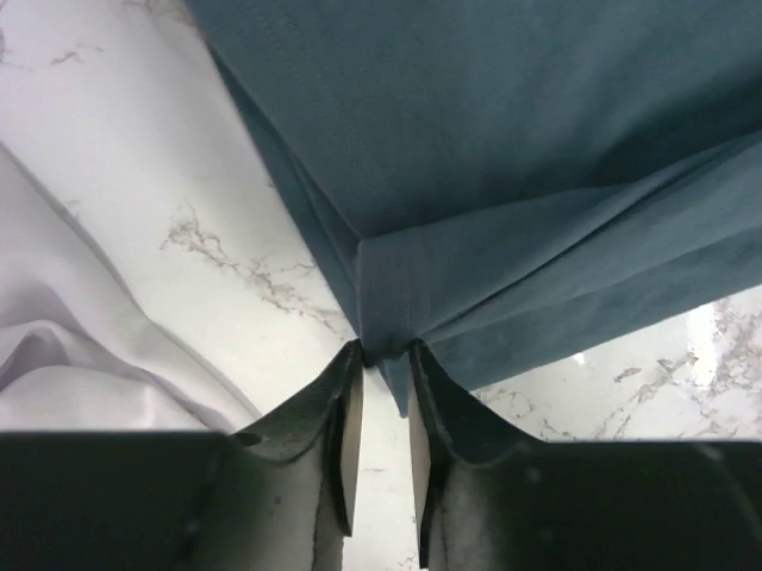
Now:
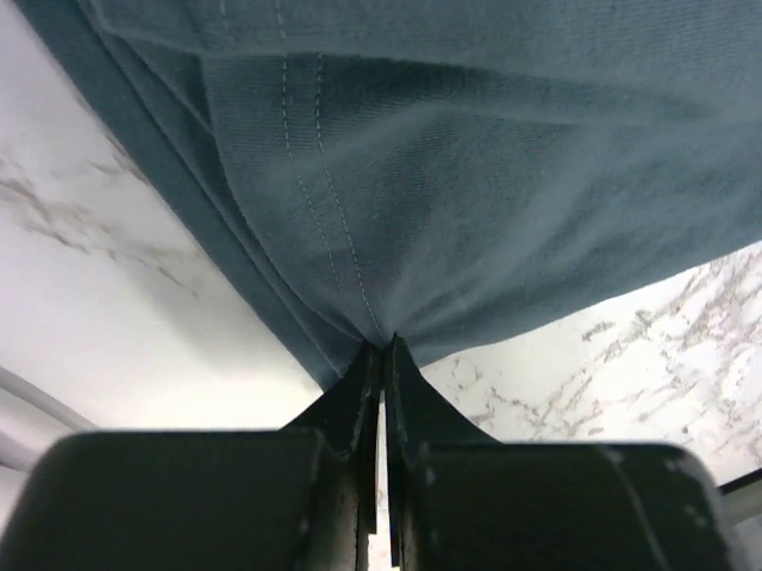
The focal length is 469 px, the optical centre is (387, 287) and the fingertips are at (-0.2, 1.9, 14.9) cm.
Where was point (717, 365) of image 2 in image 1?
[753, 413]
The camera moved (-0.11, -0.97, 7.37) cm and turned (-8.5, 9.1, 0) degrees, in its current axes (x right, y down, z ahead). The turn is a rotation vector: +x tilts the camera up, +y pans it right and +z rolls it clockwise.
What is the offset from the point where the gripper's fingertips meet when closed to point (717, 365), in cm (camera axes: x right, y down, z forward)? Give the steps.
Same point in image 1: (753, 413)
Lens distortion: small
With the camera's turn undone = (753, 413) rotated by (8.5, -9.1, 0) degrees = (638, 332)
Disparity in x = 638 - 717 = -79 px
Pixels from centre = 638 - 387 = 251 px
Depth = (focal length * move right - pixels from centre * move ahead) / disparity = (469 * (-0.11) - 251 * 7.37) / (-79) = (-51.59 - 1849.87) / (-79) = -1901.46 / (-79) = 24.1 cm
Right of the camera ~ 17.2 cm
Down from the camera ~ 4.1 cm
Offset = (right, down, depth) - fingertips = (17.2, 4.1, 24.1) - (-0.2, 1.9, 14.9) = (17.4, 2.2, 9.2) cm
If I closed now, would that point be between the fingertips? no
